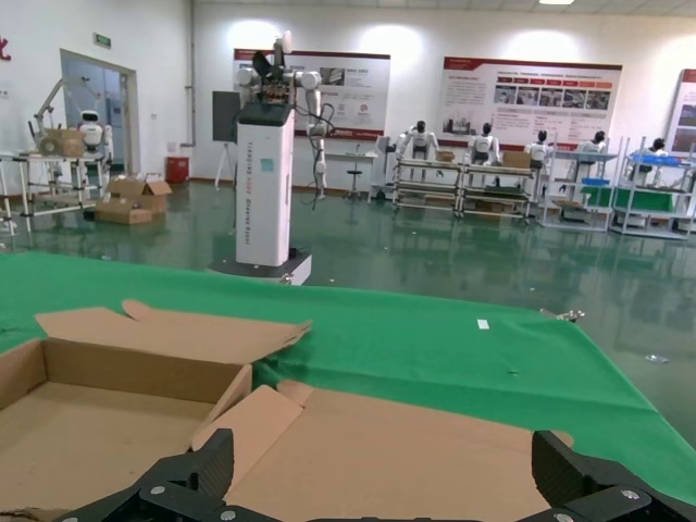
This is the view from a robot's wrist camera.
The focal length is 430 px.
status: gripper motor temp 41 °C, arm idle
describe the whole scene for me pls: An open cardboard box sits on a green-covered surface in the foreground, with black gripper fingers at the bottom edge. Behind it is a large room with a shiny green floor, a tall white robot, and more white robots near racks along the back wall. Posters hang on the white walls.
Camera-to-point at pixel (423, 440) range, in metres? approximately 0.42 m
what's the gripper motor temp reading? 41 °C
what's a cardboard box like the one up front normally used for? It's normally used for packing, storing or shipping things.
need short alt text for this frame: Robotics workspace with green-covered table
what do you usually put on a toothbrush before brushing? Toothpaste
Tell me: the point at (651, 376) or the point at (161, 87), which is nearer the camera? the point at (651, 376)
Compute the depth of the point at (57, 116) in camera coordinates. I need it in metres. approximately 5.12 m
